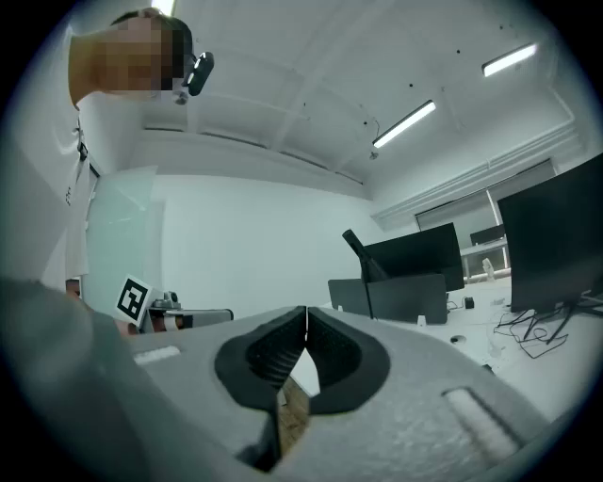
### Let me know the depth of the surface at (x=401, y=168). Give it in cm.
302 cm from the camera.

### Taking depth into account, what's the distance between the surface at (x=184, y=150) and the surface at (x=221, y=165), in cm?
About 71 cm, straight-line.

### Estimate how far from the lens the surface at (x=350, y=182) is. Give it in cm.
379 cm, roughly.

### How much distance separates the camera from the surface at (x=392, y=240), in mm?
I'd estimate 828 mm.

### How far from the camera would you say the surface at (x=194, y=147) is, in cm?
Roughly 175 cm from the viewpoint.

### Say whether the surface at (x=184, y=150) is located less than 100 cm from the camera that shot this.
No

